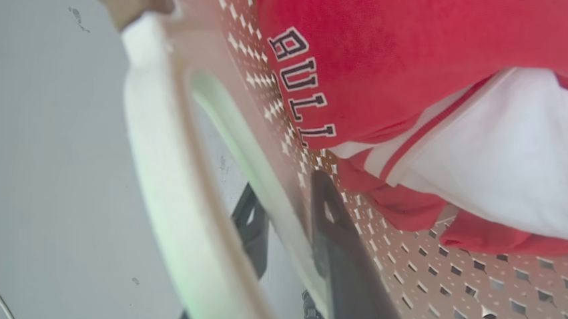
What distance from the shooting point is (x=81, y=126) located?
51.1cm

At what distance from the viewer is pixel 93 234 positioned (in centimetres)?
53.8

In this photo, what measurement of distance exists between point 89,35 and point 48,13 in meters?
0.07

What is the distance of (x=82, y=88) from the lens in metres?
0.50

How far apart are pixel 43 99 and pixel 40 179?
126 mm

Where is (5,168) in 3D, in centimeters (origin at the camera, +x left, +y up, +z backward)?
(43.6, -1.4, -51.7)

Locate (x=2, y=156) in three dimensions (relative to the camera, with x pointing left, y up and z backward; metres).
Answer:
(0.441, 0.004, -0.517)

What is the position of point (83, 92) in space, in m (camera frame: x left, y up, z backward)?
(0.300, 0.100, -0.499)

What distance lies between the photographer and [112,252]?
1.774 ft

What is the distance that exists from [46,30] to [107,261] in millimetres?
365

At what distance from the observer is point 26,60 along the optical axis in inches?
19.33

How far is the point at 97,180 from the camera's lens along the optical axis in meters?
0.53

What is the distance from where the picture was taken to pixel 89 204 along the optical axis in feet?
1.75

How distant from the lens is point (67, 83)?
0.50m

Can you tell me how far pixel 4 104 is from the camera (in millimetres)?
508
